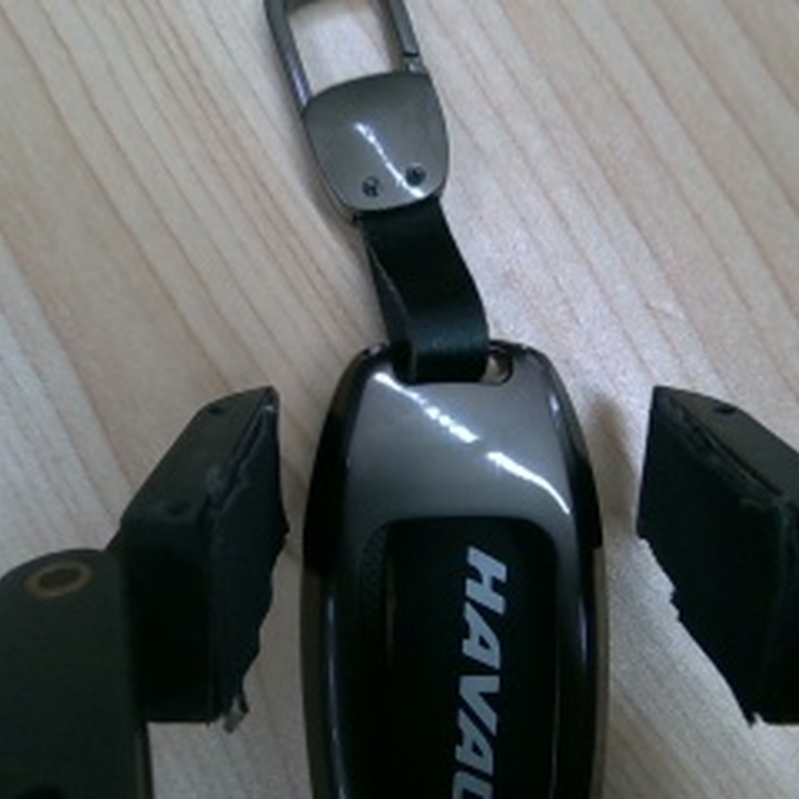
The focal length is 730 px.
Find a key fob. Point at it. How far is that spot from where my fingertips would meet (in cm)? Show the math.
Where the fingertips would meet: pixel (458, 454), depth: about 11.2 cm
Key fob: pixel (454, 537), depth: about 9.7 cm
Ahead = object depth - fingertip depth = 9.7 - 11.2 = -1.5 cm
Right of the fingertips: about -0.2 cm
Down from the fingertips: about 1.0 cm
Distance = sqrt(ahead^2 + right^2 + down^2) = sqrt((-1.5)^2 + (-0.2)^2 + 1.0^2) = 1.8 cm
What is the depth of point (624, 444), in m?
0.11
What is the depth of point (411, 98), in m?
0.11
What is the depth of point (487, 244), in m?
0.12
